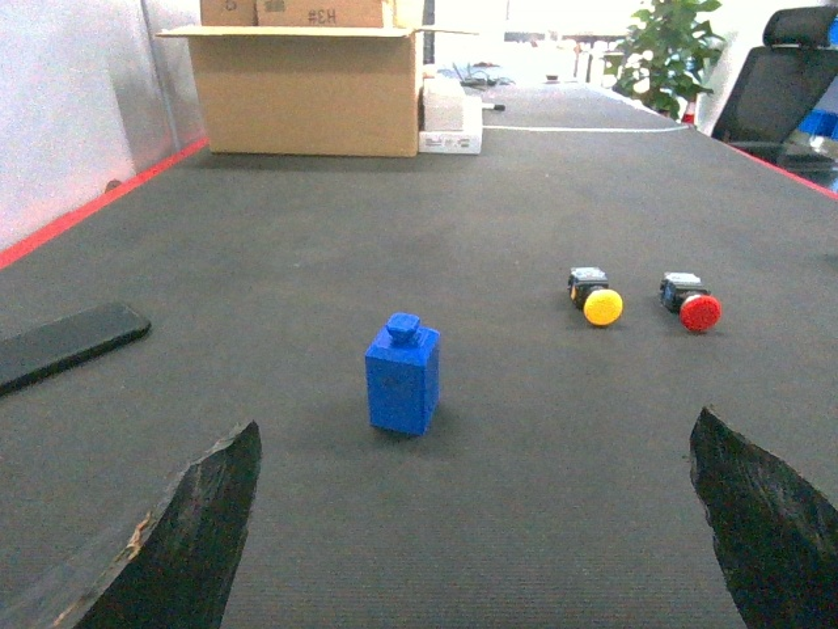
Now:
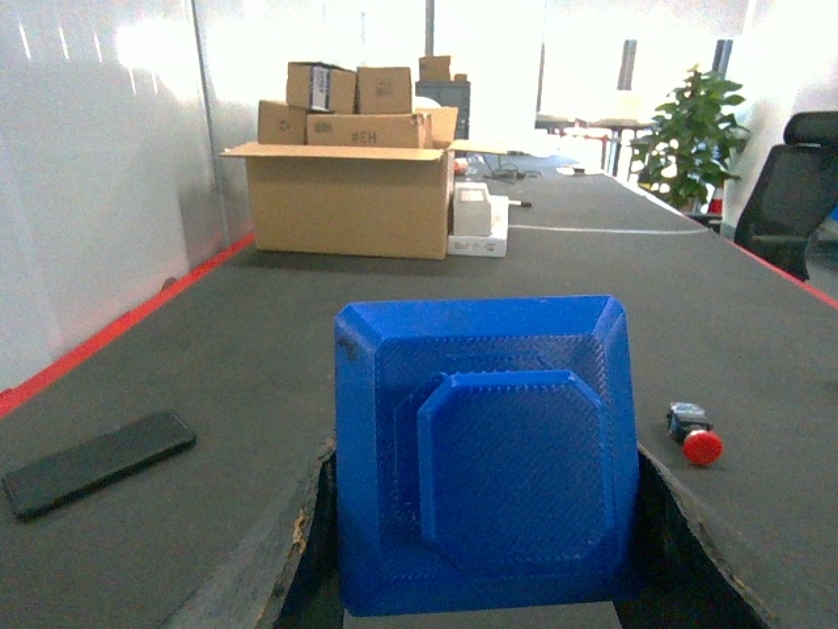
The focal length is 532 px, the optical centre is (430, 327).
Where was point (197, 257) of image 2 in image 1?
[143, 160]
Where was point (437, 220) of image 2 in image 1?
[407, 111]
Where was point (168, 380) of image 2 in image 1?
[116, 275]
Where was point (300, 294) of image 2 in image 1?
[261, 192]
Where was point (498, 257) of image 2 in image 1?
[473, 154]
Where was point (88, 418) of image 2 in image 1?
[25, 313]
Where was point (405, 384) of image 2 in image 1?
moved
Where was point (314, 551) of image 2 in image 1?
on the gripper
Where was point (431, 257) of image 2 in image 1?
[402, 154]
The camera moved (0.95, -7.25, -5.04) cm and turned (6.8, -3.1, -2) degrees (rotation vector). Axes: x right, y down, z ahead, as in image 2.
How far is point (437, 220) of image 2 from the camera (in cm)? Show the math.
In image 1: (407, 111)
Lens distortion: small
Without the rotation = (407, 111) rotated by (-6.8, 3.1, 2) degrees = (442, 181)
Parallax in y = 181 - 220 = -39 px
Pixels from centre = 181 - 327 = -146 px
Depth = (focal length * move down - pixels from centre * move ahead) / parallax = (532 * (-7.25) - (-146) * (-5.04)) / (-39) = (-3857 - 735.84) / (-39) = -4592.84 / (-39) = 117.8 cm
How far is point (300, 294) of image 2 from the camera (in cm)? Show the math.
In image 1: (261, 192)
Lens distortion: small
Without the rotation = (261, 192) rotated by (-6.8, 3.1, 2) degrees = (299, 254)
Parallax in y = 254 - 294 = -40 px
Pixels from centre = 254 - 327 = -73 px
Depth = (focal length * move down - pixels from centre * move ahead) / parallax = (532 * (-7.25) - (-73) * (-5.04)) / (-40) = (-3857 - 367.92) / (-40) = -4224.92 / (-40) = 105.6 cm
